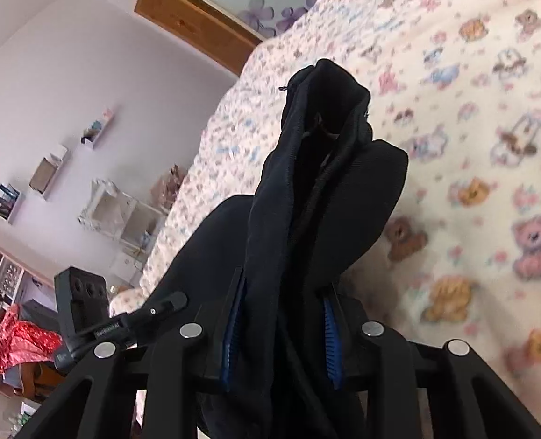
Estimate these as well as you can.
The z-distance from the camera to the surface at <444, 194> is 17 centimetres.
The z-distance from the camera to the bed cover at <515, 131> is 13 centimetres.
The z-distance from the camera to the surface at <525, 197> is 12 centimetres.
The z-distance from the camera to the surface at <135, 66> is 254 centimetres.
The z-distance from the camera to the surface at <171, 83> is 276 centimetres.
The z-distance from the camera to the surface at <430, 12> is 25 centimetres.
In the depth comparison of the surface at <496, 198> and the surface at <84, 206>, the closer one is the surface at <496, 198>.
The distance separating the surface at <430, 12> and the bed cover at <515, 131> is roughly 24 centimetres.
